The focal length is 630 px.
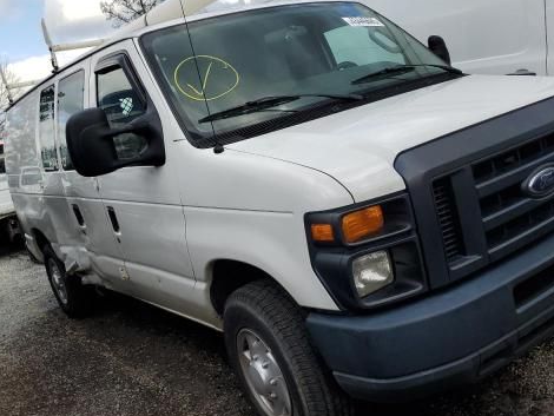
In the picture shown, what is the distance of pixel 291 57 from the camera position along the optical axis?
3.35 meters

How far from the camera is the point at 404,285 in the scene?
222 centimetres

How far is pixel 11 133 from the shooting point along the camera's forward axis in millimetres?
6235

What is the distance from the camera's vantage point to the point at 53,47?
553 centimetres

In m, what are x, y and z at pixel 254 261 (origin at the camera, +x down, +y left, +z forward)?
(0.22, 0.09, 2.56)

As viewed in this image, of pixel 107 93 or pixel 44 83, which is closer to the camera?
pixel 107 93

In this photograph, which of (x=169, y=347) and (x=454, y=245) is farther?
(x=169, y=347)

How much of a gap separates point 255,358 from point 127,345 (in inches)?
83.2

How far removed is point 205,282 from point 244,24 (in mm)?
1464

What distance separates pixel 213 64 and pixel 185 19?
352mm

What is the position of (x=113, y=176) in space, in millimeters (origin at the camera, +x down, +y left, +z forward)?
(-184, 940, 3641)

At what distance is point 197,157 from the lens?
9.29 ft

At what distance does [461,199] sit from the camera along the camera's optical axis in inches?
88.2

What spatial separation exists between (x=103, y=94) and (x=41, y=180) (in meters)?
1.67

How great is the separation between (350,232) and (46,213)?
378cm

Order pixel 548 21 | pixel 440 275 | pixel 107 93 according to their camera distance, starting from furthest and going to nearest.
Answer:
1. pixel 548 21
2. pixel 107 93
3. pixel 440 275

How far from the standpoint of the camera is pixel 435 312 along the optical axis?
7.04ft

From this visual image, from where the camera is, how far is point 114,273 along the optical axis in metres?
4.14

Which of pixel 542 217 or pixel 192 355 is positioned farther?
pixel 192 355

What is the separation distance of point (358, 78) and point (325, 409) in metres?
1.65

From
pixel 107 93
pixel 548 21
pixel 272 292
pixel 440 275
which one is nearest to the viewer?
pixel 440 275

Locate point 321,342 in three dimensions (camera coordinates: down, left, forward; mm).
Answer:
(496, -164, 2317)

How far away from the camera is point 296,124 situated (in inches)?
111
